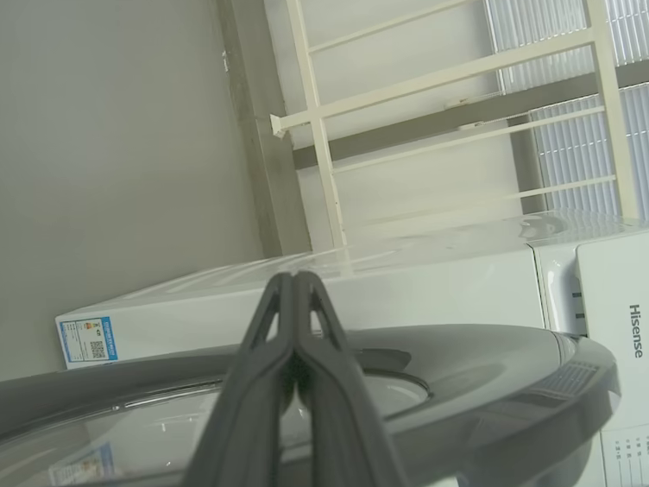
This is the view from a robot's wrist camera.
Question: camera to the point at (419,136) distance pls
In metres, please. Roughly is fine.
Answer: Its depth is about 1.23 m.

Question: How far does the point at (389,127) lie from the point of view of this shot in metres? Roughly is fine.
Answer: It's 1.25 m away.

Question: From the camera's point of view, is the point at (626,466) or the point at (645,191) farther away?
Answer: The point at (645,191), it's more distant.

